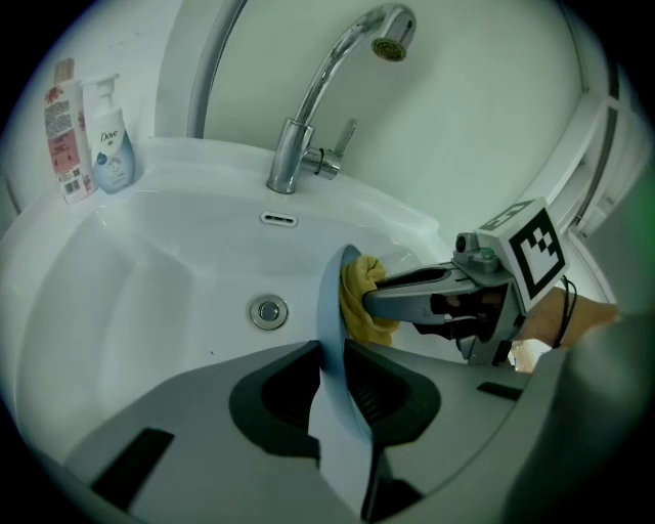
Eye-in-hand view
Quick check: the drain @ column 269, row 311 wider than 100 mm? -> No
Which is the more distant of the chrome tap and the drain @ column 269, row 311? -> The drain is deeper.
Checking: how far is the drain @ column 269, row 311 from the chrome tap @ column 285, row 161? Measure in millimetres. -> approx 237 mm
